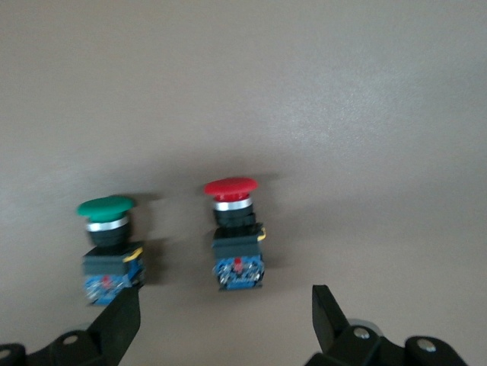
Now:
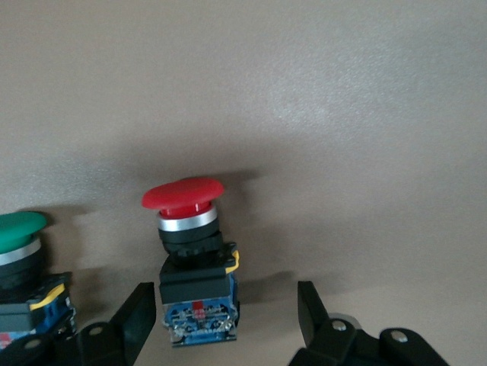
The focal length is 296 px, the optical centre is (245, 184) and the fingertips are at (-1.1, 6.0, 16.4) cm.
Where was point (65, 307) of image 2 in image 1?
[139, 266]
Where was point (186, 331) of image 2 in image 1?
[228, 280]
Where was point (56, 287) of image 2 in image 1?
[137, 249]
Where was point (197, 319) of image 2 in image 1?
[237, 270]
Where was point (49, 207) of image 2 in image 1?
[132, 194]
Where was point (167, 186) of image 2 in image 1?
[217, 181]
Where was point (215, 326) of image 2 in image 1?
[248, 276]
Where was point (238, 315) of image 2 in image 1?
[264, 269]
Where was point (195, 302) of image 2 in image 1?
[236, 259]
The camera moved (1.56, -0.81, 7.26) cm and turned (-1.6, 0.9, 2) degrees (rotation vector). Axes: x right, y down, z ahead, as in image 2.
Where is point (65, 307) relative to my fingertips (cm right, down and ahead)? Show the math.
In image 1: (139, 266)
Lens distortion: small
With the camera's turn undone = (139, 266) rotated by (1.6, -0.9, -2) degrees = (137, 261)
Disparity in x = 137 − 65 = 72 px
Pixels from centre = 137 − 245 = -108 px
Depth = (focal length × move right − pixels from centre × move ahead) / disparity = (296 × 1.56 − (-108) × 7.26) / 72 = (461.76 − (-784.08)) / 72 = 1245.84 / 72 = 17.3 cm
Right of the camera ≈ -10.7 cm
Down from the camera ≈ 7.4 cm
Offset = (right, down, depth) − fingertips = (-10.7, 7.4, 17.3) − (-1.1, 6.0, 16.4) = (-9.6, 1.4, 0.9) cm
Between the fingers? no
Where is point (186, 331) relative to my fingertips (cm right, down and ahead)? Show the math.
In image 1: (228, 280)
Lens distortion: small
With the camera's turn undone = (228, 280) rotated by (1.6, -0.9, -2) degrees = (227, 272)
Disparity in y = 272 − 331 = -59 px
Pixels from centre = 272 − 184 = 88 px
Depth = (focal length × move down − pixels from centre × move ahead) / disparity = (296 × (-0.81) − 88 × 7.26) / (-59) = (-239.76 − 638.88) / (-59) = -878.64 / (-59) = 14.9 cm
Right of the camera = (x − centre x) × depth / focal length = (186 − 245) × 14.9 / 296 = -3.0 cm
Down from the camera = (y − centre y) × depth / focal length = (331 − 184) × 14.9 / 296 = 7.4 cm
Offset = (right, down, depth) − fingertips = (-3.0, 7.4, 14.9) − (-1.1, 6.0, 16.4) = (-1.9, 1.4, -1.5) cm
Between the fingers? maybe
